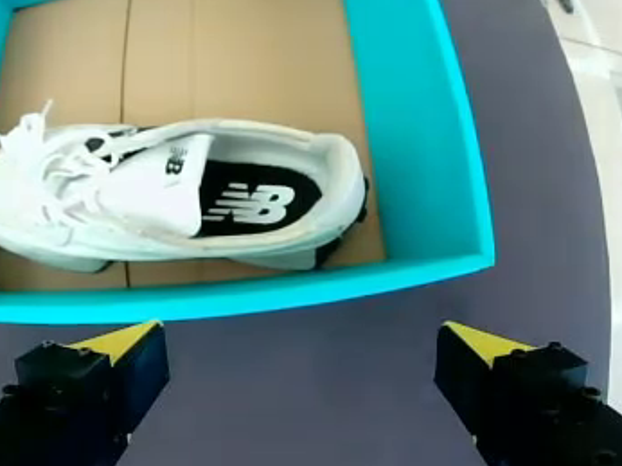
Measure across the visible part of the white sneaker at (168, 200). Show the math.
Physical size: about 7.2 cm
Edges: (163, 260), (175, 125)
Size in the image = sqrt((175 - 163)^2 + (260 - 125)^2) = 136 px
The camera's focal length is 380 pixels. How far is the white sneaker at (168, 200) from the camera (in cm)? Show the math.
Depth = focal length * physical size / size in the image = 380 * 7.2 / 136 = 20.1 cm
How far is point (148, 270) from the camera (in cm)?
27.2
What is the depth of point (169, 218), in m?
0.183
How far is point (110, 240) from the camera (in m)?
0.186
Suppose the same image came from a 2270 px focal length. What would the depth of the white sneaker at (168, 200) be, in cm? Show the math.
Depth = focal length * physical size / size in the image = 2270 * 7.2 / 136 = 120.2 cm
